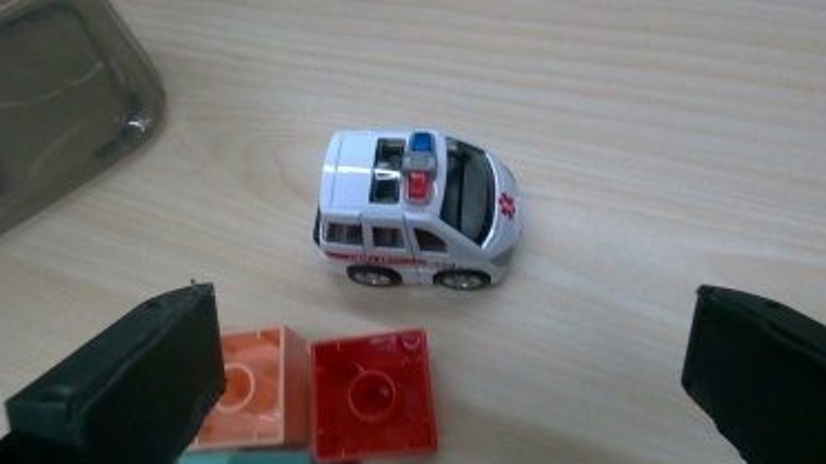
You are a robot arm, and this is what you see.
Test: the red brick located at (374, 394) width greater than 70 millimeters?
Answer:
No
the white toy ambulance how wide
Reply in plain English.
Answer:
61 millimeters
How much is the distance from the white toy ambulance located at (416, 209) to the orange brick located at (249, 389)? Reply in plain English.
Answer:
Close to 66 millimeters.
